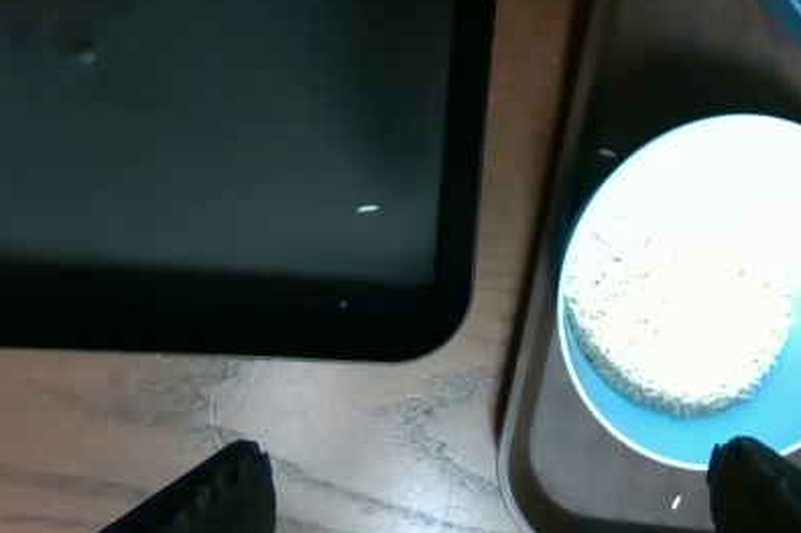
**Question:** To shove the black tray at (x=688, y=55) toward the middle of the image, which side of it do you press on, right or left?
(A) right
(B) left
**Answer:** (A) right

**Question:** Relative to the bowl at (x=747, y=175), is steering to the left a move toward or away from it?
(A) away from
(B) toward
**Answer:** (A) away from

